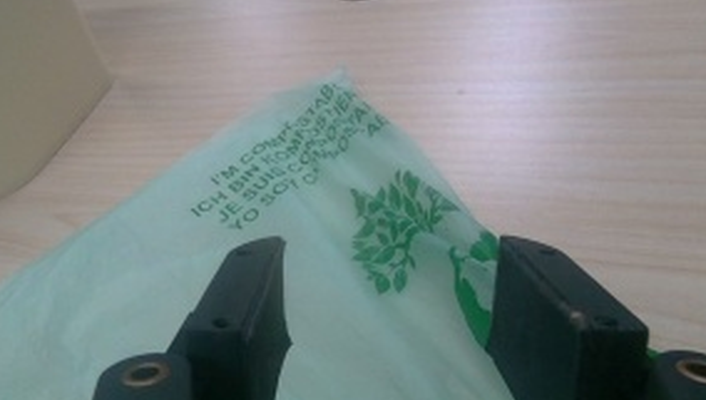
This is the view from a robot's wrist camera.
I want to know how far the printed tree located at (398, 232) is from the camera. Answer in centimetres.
About 22.1cm.

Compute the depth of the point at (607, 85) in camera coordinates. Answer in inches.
About 10.9in.

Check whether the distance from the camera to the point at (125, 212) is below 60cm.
Yes.

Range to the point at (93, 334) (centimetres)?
About 22.0cm.

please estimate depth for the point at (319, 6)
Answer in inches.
About 16.4in.

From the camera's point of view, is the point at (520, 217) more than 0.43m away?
No.

